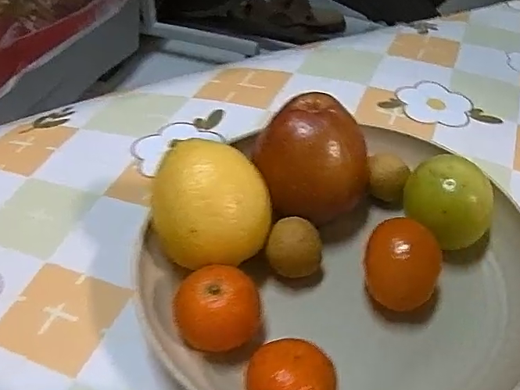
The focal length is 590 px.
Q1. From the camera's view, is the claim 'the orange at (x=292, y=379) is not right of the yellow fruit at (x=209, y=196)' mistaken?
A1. yes

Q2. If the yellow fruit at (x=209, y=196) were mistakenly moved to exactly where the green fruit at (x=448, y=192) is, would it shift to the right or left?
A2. right

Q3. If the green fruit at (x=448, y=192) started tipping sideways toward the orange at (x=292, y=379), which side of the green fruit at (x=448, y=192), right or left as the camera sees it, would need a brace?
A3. left

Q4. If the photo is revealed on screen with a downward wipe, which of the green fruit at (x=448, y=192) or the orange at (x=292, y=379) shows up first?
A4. the green fruit

